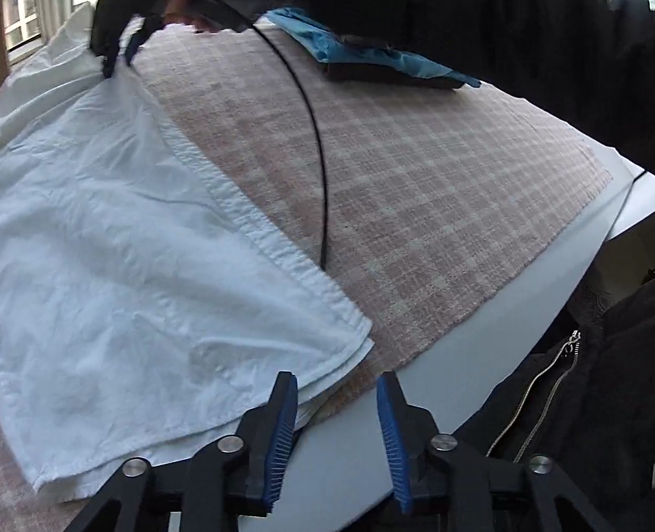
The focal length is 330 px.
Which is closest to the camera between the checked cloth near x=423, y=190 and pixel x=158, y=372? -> Pixel x=158, y=372 is closer to the camera.
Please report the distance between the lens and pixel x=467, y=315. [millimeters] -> Roughly 262 millimeters from the viewpoint.
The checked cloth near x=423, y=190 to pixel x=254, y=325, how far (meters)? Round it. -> Looks like 0.22 meters.
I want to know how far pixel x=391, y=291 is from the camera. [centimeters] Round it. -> I'd say 25 centimeters.
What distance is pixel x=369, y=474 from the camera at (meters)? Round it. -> The camera is 0.18 meters from pixel x=369, y=474.
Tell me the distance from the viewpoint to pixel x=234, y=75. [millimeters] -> Looks like 344 millimeters.
